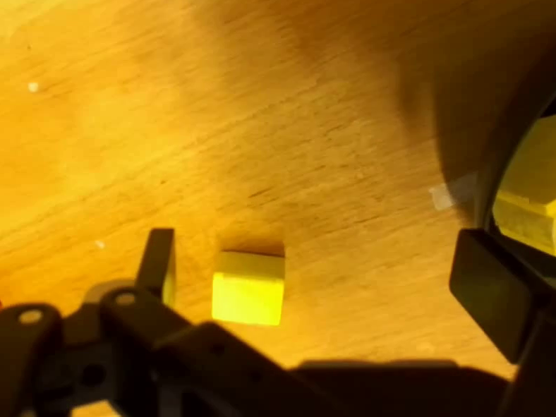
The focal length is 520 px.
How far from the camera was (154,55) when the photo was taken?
220 mm

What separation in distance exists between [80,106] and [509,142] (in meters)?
0.18

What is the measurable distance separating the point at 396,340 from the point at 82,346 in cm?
22.3

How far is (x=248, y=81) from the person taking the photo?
0.736 ft

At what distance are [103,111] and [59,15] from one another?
1.75 inches

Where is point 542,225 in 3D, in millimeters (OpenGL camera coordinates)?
(94, -6, -195)

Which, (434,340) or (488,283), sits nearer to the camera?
(488,283)

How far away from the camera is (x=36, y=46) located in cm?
21.9

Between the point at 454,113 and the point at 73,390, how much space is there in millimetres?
187

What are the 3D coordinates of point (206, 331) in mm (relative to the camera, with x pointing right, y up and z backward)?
(-13, -23, -94)

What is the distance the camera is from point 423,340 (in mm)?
295

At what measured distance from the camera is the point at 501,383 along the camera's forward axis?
9.6cm

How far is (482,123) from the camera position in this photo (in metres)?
0.23

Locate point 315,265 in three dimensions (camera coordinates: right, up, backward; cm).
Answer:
(1.9, -3.0, -27.3)

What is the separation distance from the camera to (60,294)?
0.958 feet

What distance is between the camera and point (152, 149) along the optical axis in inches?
9.55

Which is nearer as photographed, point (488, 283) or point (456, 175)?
point (488, 283)

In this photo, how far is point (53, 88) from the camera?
9.00 inches

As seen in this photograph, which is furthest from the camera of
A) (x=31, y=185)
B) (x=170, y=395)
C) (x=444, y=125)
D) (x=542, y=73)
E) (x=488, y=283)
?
(x=31, y=185)

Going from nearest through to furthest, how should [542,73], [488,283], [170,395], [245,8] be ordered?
[170,395] → [488,283] → [542,73] → [245,8]

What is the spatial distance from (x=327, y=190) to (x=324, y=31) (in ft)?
0.24

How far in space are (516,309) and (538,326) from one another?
0.110ft

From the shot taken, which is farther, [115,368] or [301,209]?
[301,209]
